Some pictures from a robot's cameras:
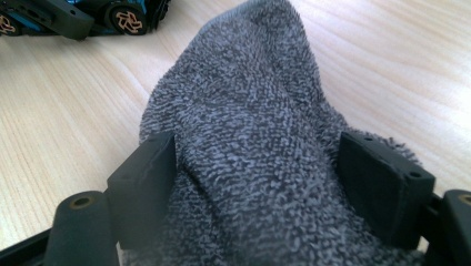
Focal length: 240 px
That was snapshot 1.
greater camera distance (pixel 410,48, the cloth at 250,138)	Pixel 410,48
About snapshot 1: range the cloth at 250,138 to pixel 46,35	7.0 in
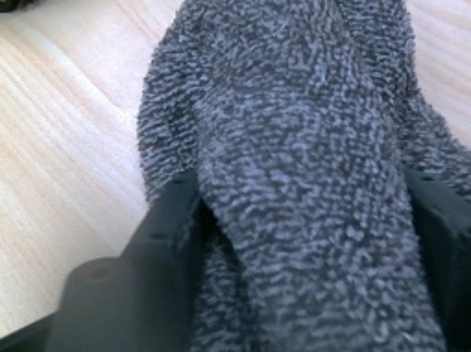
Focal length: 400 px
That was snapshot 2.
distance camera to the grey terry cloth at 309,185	2.9 in
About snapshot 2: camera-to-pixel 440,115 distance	4.5 in
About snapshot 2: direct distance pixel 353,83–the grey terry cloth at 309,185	1.1 in
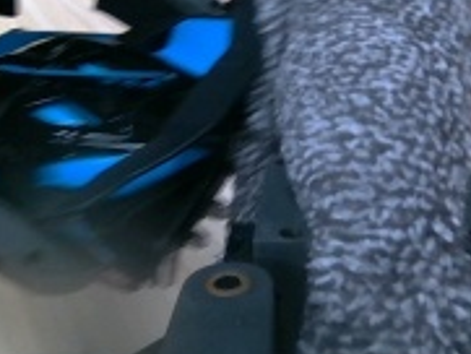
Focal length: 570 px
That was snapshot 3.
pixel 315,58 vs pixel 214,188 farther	Pixel 214,188
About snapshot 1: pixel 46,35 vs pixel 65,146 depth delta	1.7 in
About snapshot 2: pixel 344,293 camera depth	2.5 in
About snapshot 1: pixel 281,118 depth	3.7 in
